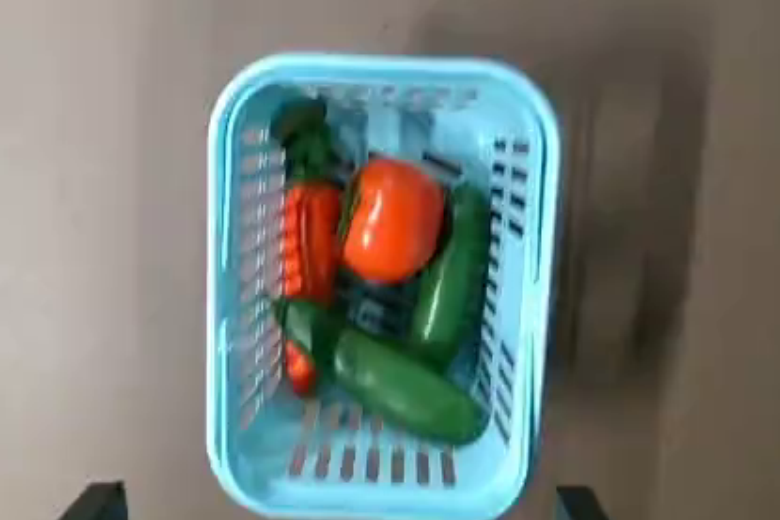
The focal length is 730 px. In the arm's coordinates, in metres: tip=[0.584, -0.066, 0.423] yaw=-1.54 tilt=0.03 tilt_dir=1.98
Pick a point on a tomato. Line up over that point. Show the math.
Tomato: at (393, 226)
Going straight down, the gripper lands at: (388, 254)
Offset right in the image ≈ 0.004 m
Offset up in the image ≈ 0.020 m
Image right, in the arm's axes = (cos(yaw), sin(yaw)) = (cos(-1.54), sin(-1.54)) = (0.031, -1.000)
Image up, in the arm's axes = (-sin(yaw), cos(yaw)) = (1.000, 0.031)
Move = offset right × image right + offset up × image up = 0.004 × (0.031, -1.000) + 0.020 × (1.000, 0.031) = (0.020, -0.003) m
New position = tip + move = (0.584, -0.066) + (0.020, -0.003) = (0.604, -0.069) m
Distance to move = √(0.020² + (-0.003)²) = 0.02022 m
Lined up already (within 0.02 m)? 0.02022 ≥ 0.02, so no
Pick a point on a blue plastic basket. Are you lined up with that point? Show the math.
Blue plastic basket: at (294, 458)
Going straight down, the gripper lands at: (388, 254)
Offset right in the image ≈ -0.063 m
Offset up in the image ≈ -0.133 m
Image right, in the arm's axes = (cos(yaw), sin(yaw)) = (cos(-1.54), sin(-1.54)) = (0.031, -1.000)
Image up, in the arm's axes = (-sin(yaw), cos(yaw)) = (1.000, 0.031)
Move = offset right × image right + offset up × image up = -0.063 × (0.031, -1.000) + (-0.133) × (1.000, 0.031) = (-0.135, 0.059) m
New position = tip + move = (0.584, -0.066) + (-0.135, 0.059) = (0.449, -0.007) m
Distance to move = √((-0.135)² + 0.059²) = 0.147 m
Lined up (within 0.02 m)? 0.147 ≥ 0.02, so no
